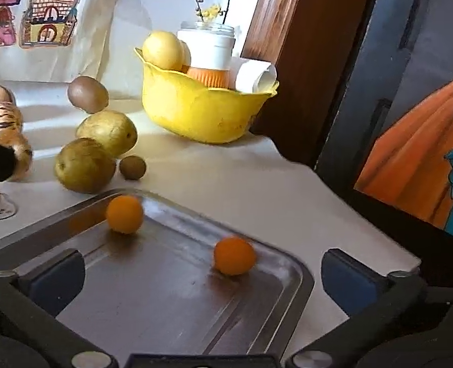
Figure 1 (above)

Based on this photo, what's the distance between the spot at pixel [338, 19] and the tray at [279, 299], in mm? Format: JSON {"answer_mm": 549}
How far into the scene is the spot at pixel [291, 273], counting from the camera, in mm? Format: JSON {"answer_mm": 304}
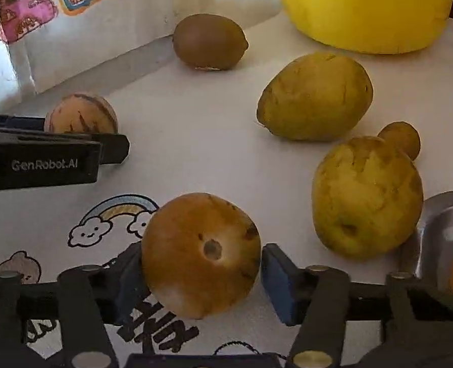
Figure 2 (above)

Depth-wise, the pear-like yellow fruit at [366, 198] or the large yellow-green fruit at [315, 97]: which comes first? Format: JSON {"answer": "pear-like yellow fruit"}
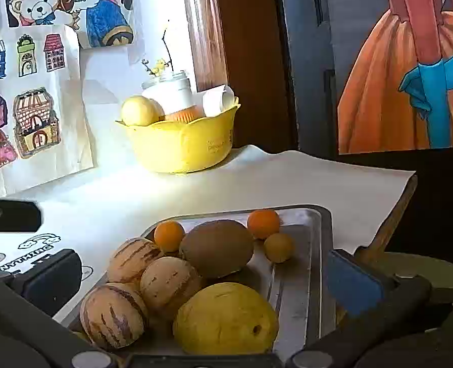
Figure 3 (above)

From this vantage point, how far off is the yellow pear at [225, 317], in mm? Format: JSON {"answer_mm": 206}
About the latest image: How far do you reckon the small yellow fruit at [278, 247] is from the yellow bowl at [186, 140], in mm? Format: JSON {"answer_mm": 297}
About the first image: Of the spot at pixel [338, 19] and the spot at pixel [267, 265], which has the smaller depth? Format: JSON {"answer": "spot at pixel [267, 265]"}
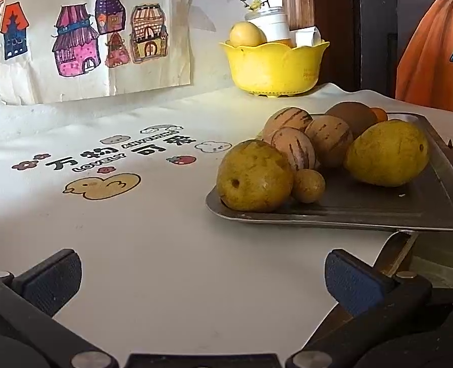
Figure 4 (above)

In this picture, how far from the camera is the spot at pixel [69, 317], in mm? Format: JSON {"answer_mm": 174}
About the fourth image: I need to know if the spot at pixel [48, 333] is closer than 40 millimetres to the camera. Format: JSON {"answer": false}
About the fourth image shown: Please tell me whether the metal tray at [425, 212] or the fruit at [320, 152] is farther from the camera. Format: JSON {"answer": "fruit"}
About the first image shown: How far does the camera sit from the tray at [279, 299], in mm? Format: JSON {"answer_mm": 282}
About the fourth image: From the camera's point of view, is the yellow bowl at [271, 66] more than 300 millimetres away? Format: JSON {"answer": true}
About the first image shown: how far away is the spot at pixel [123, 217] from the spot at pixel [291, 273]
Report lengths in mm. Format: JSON {"answer_mm": 145}
